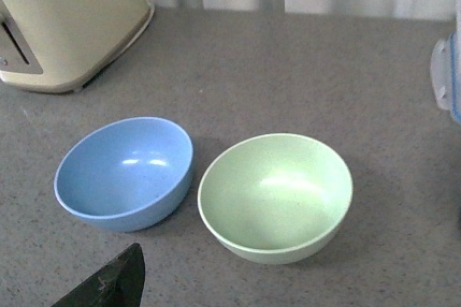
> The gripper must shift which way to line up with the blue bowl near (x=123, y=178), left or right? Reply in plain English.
Left, I think.
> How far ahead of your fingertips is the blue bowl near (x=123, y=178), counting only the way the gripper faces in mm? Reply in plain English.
Roughly 304 mm.
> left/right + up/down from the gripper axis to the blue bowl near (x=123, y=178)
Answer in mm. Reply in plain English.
To center the blue bowl near (x=123, y=178) on the tool axis, the gripper moves 170 mm to the left and 174 mm down.
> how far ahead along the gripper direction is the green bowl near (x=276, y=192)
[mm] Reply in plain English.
That'd be 275 mm.
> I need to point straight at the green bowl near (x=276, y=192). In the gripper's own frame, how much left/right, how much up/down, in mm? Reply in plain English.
Move 8 mm to the left and 171 mm down.
